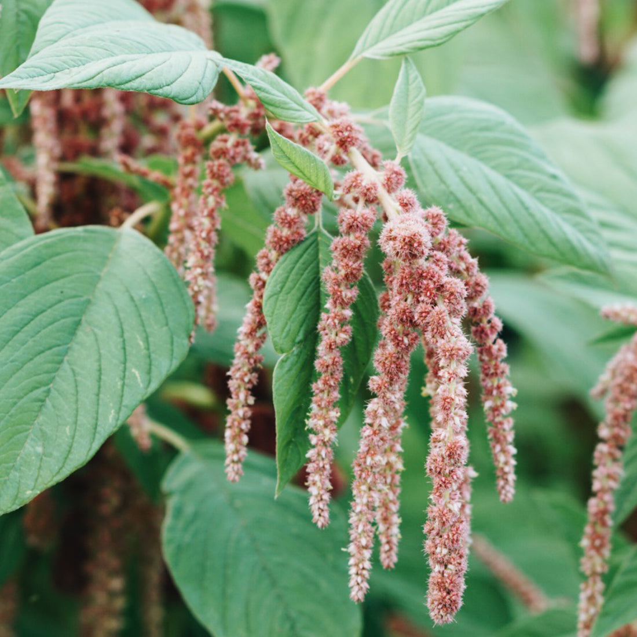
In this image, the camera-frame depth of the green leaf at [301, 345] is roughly 45 cm.
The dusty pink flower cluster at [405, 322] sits 42 cm from the camera.
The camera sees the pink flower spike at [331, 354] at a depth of 43 cm.
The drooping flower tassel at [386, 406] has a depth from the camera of 43 cm.
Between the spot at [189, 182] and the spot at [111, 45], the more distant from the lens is the spot at [189, 182].
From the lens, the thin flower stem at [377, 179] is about 45 cm away.
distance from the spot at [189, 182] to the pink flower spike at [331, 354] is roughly 12 cm
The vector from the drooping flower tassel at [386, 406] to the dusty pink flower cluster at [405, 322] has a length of 3 cm.
